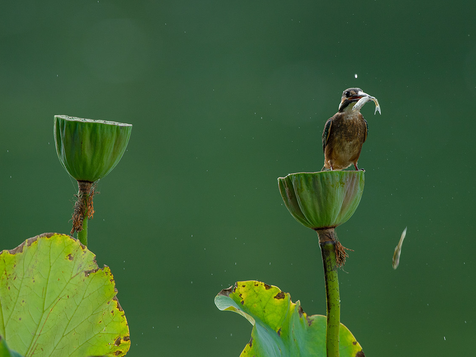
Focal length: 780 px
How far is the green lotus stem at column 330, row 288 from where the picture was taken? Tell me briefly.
The camera is 965 mm from the green lotus stem at column 330, row 288.
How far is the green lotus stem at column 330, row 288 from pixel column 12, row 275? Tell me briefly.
About 378 mm apart.
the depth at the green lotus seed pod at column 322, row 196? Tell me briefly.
That's 989 mm.
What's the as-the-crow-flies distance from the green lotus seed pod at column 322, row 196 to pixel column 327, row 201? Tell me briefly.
They're about 9 mm apart.
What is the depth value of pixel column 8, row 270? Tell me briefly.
Roughly 908 mm from the viewpoint.
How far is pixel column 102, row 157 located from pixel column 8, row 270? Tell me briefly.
I get 186 mm.
